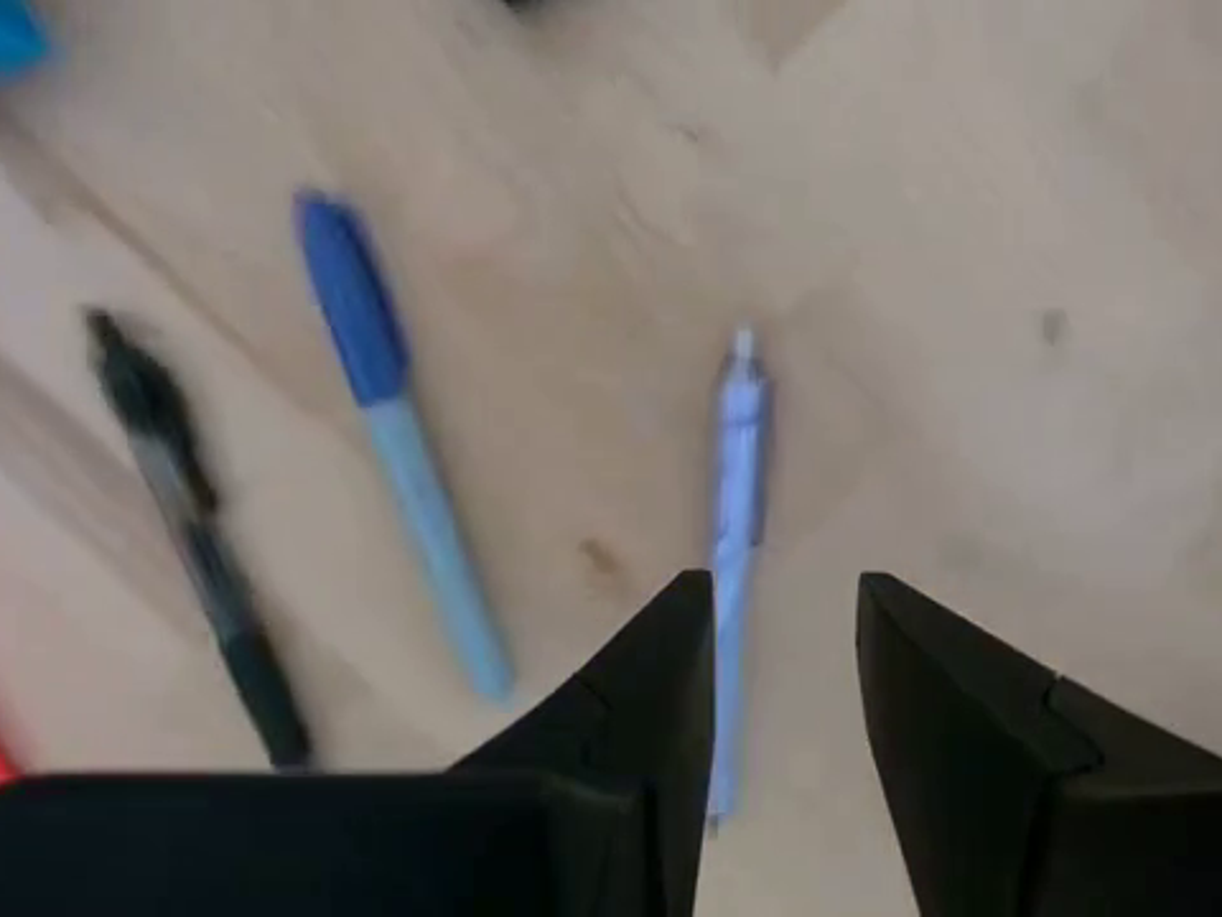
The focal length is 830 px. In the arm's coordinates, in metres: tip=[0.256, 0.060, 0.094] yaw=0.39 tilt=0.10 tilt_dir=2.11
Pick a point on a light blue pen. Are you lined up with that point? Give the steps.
Light blue pen: pixel (731, 548)
Going straight down, the gripper lands at: (749, 426)
Error right in the picture ≈ -0.004 m
Error up in the picture ≈ -0.034 m
Picture right, in the arm's axes = (cos(yaw), sin(yaw)) = (cos(0.39), sin(0.39)) = (0.925, 0.380)
Picture up, in the arm's axes = (-sin(yaw), cos(yaw)) = (-0.380, 0.925)
Move = error right * picture right + error up * picture up = -0.004 * (0.925, 0.380) + (-0.034) * (-0.380, 0.925) = (0.009, -0.033) m
New position = tip + move = (0.256, 0.060) + (0.009, -0.033) = (0.265, 0.027) m
Length of the move = sqrt(0.009^2 + (-0.033)^2) = 0.034 m
Lined up (within 0.02 m)? 0.034 >= 0.02, so no
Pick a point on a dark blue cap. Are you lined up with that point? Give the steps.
Dark blue cap: pixel (355, 301)
Going straight down, the gripper lands at: (749, 426)
Error right in the picture ≈ -0.096 m
Error up in the picture ≈ 0.031 m
Picture right, in the arm's axes = (cos(yaw), sin(yaw)) = (cos(0.39), sin(0.39)) = (0.925, 0.380)
Picture up, in the arm's axes = (-sin(yaw), cos(yaw)) = (-0.380, 0.925)
Move = error right * picture right + error up * picture up = -0.096 * (0.925, 0.380) + 0.031 * (-0.380, 0.925) = (-0.101, -0.008) m
New position = tip + move = (0.256, 0.060) + (-0.101, -0.008) = (0.155, 0.052) m
Length of the move = sqrt((-0.101)^2 + (-0.008)^2) = 0.101 m
Lined up (within 0.02 m)? 0.101 >= 0.02, so no
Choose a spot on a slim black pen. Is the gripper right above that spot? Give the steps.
Slim black pen: pixel (202, 533)
Going straight down, the gripper lands at: (749, 426)
Error right in the picture ≈ -0.144 m
Error up in the picture ≈ -0.030 m
Picture right, in the arm's axes = (cos(yaw), sin(yaw)) = (cos(0.39), sin(0.39)) = (0.925, 0.380)
Picture up, in the arm's axes = (-sin(yaw), cos(yaw)) = (-0.380, 0.925)
Move = error right * picture right + error up * picture up = -0.144 * (0.925, 0.380) + (-0.030) * (-0.380, 0.925) = (-0.122, -0.082) m
New position = tip + move = (0.256, 0.060) + (-0.122, -0.082) = (0.134, -0.022) m
Length of the move = sqrt((-0.122)^2 + (-0.082)^2) = 0.147 m
Lined up (within 0.02 m)? 0.147 >= 0.02, so no
